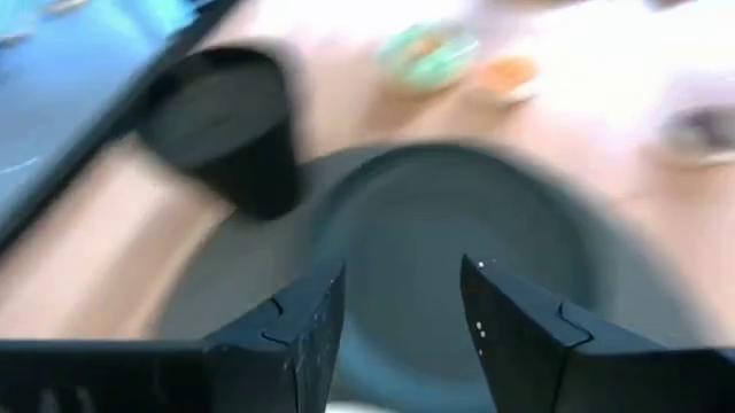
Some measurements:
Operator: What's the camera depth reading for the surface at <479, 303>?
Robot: Roughly 3.6 in
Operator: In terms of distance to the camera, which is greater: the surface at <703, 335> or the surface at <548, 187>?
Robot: The surface at <548, 187>
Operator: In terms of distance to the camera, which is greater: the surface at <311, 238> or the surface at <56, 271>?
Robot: The surface at <56, 271>
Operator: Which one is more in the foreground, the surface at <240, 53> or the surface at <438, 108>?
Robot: The surface at <240, 53>
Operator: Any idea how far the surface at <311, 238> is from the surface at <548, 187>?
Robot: Roughly 7.5 in
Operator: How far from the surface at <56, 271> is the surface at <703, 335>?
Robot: Roughly 18.7 in
